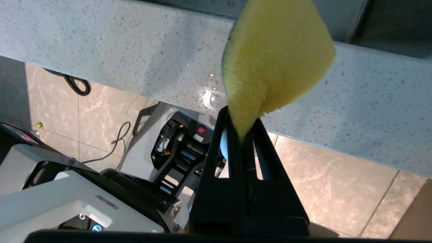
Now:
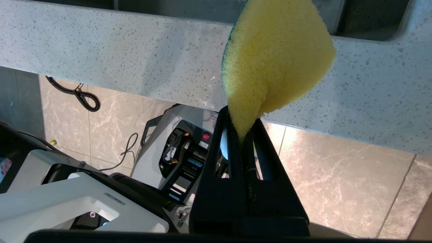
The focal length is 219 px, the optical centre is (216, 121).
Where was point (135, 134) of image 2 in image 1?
[128, 123]
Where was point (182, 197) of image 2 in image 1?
[174, 190]
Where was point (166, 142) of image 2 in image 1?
[160, 132]
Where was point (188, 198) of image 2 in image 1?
[180, 191]
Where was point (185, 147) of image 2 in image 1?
[179, 139]
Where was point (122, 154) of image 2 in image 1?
[113, 143]
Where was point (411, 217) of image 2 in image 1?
[395, 217]
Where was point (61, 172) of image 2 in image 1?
[48, 171]
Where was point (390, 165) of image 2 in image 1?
[380, 167]
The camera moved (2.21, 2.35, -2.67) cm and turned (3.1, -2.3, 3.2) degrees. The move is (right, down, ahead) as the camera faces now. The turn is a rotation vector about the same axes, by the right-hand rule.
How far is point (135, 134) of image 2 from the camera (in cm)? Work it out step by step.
In image 1: (128, 123)
Lens distortion: small
Corrected for the turn = (128, 123) rotated by (-3.1, 2.3, -3.2) degrees = (138, 139)
Disparity in y = 139 - 134 = 5 px, too small to triangulate
Depth: about 136.6 cm
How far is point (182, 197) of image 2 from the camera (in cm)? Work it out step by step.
In image 1: (174, 190)
Lens distortion: small
Corrected for the turn = (174, 190) rotated by (-3.1, 2.3, -3.2) degrees = (187, 205)
Disparity in y = 205 - 197 = 8 px, too small to triangulate
Depth: about 87.8 cm
